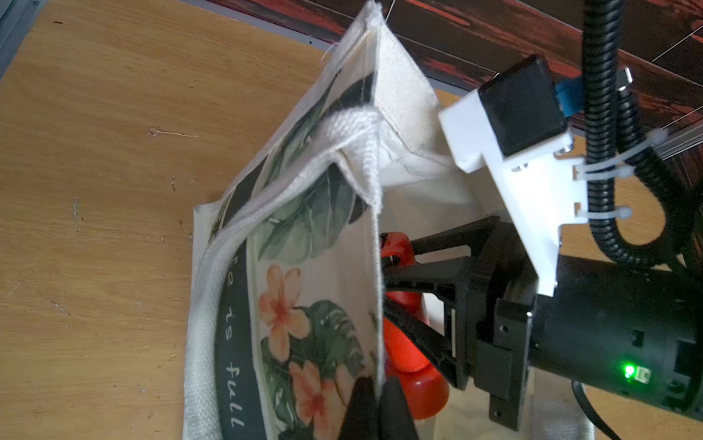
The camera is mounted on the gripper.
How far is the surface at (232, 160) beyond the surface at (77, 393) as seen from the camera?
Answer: 0.109m.
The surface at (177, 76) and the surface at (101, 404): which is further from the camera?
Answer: The surface at (177, 76).
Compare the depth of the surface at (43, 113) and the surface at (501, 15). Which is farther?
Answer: The surface at (501, 15).
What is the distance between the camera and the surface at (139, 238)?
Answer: 0.315m.
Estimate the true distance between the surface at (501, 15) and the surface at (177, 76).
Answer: 0.462m.
